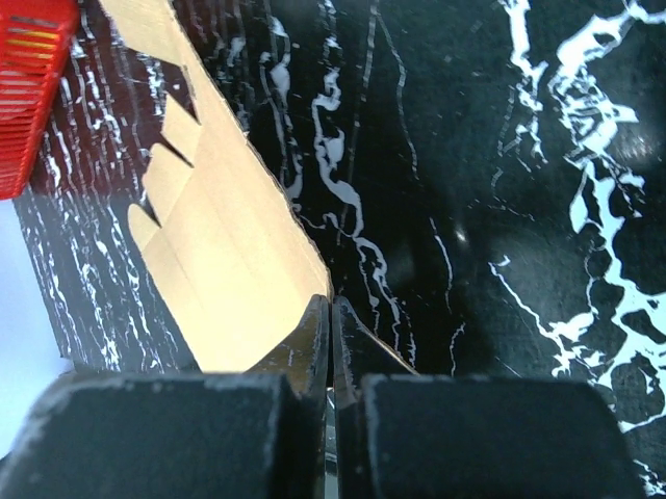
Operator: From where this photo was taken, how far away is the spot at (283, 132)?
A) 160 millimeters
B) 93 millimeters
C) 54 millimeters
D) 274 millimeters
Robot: D
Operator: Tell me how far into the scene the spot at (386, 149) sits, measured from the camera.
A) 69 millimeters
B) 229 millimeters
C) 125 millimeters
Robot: B
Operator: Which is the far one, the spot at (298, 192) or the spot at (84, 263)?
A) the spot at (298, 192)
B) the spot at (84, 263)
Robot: B
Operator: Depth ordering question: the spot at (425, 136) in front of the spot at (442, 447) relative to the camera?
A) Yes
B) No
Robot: B
